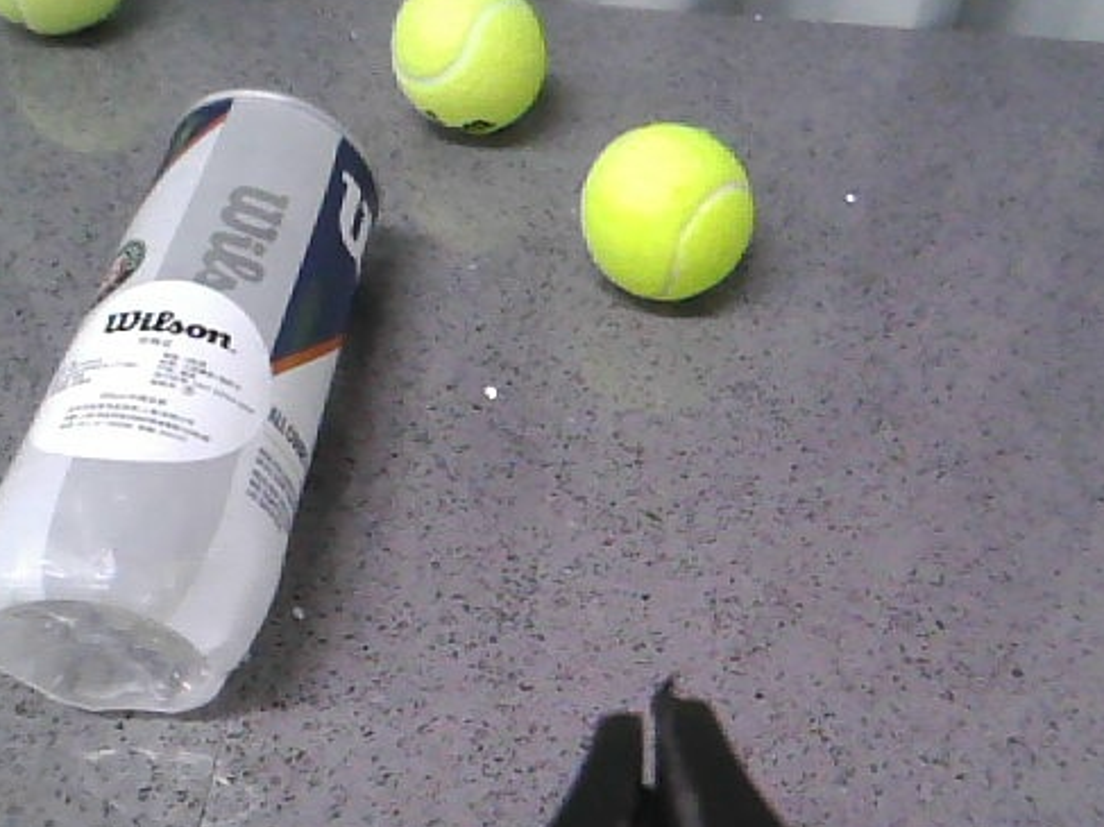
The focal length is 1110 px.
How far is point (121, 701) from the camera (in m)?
0.311
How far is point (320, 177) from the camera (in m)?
0.383
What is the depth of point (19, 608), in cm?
27.3
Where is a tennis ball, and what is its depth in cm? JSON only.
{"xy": [470, 53], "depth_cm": 47.3}
